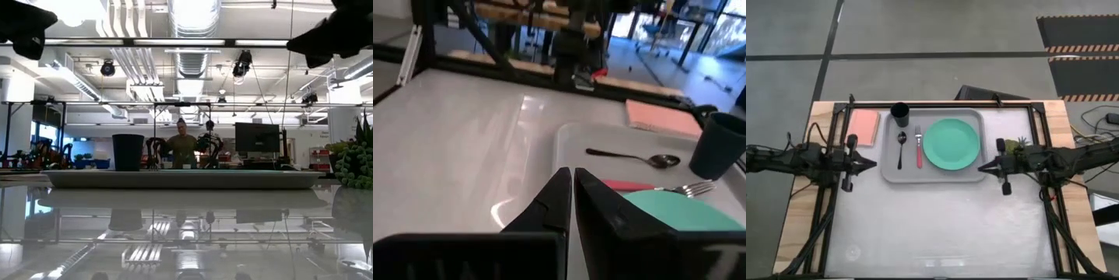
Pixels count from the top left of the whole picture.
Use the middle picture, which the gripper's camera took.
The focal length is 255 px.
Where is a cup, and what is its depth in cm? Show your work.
Pixel: (722, 146)
Endpoints: (710, 179), (736, 117)
Span in the image = √((736 − 710)² + (179 − 117)²) = 67 px
Actual span ≈ 11.8 cm
Distance from the camera = focal length × actual span / span in the image = 255 × 11.8 / 67 = 44.9 cm
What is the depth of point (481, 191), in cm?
36.0
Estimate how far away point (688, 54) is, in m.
4.52
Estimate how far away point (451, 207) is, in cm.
33.0
